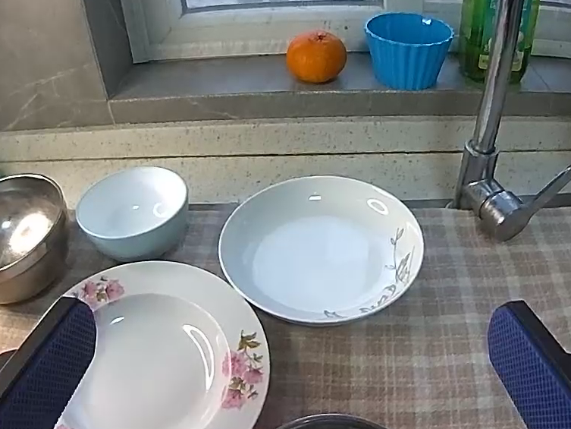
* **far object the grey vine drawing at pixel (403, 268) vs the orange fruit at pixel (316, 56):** orange fruit
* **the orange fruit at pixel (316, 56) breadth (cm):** 8
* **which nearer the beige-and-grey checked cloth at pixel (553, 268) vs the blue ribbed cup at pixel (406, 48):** beige-and-grey checked cloth
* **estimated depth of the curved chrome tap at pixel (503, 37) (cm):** 36
